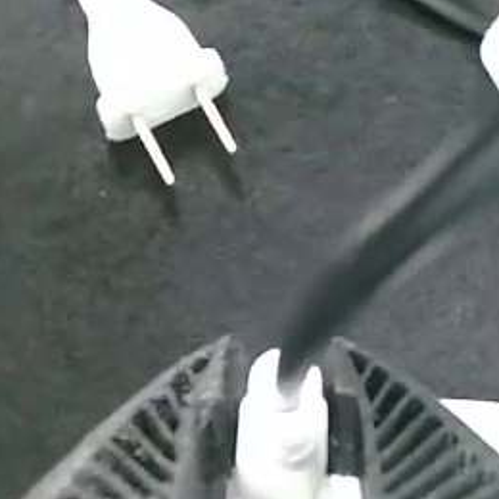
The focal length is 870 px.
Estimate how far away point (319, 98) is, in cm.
16.8
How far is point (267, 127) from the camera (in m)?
0.17
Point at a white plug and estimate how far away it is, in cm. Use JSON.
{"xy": [152, 71], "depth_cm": 15.3}
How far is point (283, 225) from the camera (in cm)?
16.2
